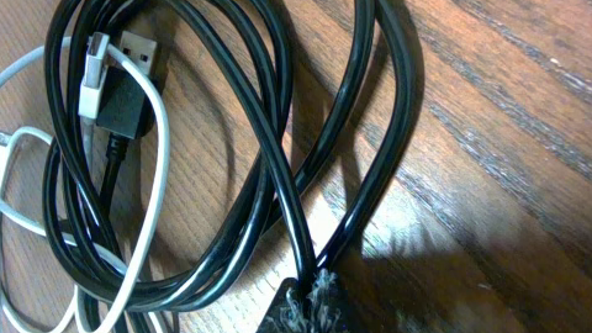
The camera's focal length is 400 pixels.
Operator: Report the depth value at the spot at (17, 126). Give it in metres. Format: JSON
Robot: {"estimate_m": 0.198}
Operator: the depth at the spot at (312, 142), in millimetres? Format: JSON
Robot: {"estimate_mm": 101}
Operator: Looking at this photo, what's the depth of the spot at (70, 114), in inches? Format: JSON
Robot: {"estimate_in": 5.4}
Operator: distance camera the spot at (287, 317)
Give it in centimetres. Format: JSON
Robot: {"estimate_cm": 7.9}
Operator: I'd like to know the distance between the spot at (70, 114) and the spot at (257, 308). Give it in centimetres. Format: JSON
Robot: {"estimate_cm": 9.1}
